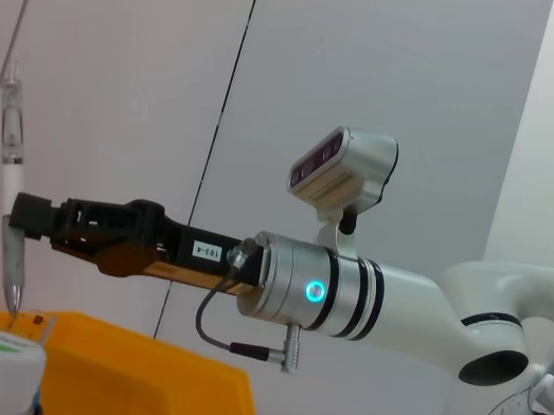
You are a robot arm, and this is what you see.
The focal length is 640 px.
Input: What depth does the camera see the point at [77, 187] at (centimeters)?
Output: The camera is 66.1 cm from the point at [77, 187].
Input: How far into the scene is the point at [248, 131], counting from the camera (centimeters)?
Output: 90.7 cm from the camera.
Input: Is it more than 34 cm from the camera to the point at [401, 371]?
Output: Yes
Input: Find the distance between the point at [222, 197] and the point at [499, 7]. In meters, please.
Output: They're about 0.442 m apart.
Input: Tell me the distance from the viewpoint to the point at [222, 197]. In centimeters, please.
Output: Close to 90.6 cm.
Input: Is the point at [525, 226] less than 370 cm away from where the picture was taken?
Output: Yes
